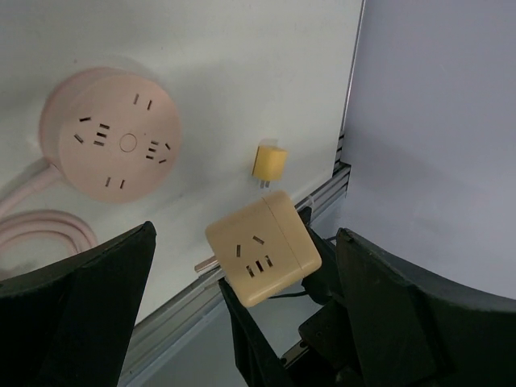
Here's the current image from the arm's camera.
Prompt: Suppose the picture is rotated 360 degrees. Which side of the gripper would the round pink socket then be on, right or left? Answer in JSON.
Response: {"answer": "left"}

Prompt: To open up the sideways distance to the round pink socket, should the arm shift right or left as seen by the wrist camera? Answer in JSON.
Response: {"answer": "right"}

